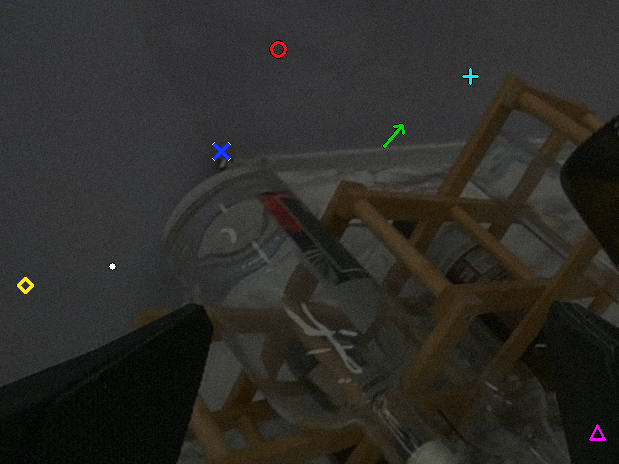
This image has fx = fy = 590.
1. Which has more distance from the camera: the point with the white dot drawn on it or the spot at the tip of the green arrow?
the spot at the tip of the green arrow
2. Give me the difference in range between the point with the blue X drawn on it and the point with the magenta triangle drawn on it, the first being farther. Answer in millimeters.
726 mm
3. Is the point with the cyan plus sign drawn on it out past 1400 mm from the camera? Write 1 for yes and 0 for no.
0
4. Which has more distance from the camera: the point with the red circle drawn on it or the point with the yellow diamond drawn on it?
the point with the red circle drawn on it
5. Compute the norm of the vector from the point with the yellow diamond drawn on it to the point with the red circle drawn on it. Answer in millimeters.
351 mm
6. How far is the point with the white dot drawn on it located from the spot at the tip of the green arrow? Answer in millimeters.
366 mm
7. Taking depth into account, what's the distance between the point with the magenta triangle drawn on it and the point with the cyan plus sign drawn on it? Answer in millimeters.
596 mm
